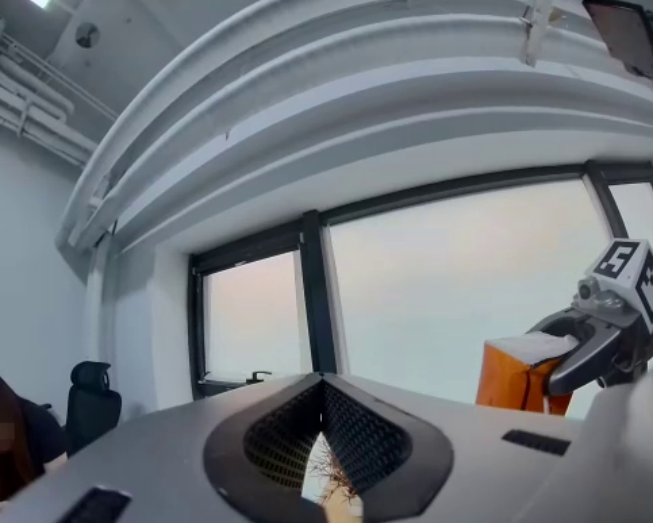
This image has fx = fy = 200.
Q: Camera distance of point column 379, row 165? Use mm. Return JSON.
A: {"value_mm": 758}
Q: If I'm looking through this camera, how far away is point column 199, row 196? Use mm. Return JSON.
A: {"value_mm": 1009}
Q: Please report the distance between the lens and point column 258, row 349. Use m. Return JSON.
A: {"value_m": 1.022}
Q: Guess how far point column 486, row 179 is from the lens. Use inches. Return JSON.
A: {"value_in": 32.9}
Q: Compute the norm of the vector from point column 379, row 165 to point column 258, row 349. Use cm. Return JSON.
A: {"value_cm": 106.7}
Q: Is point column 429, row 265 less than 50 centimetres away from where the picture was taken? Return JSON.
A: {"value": false}
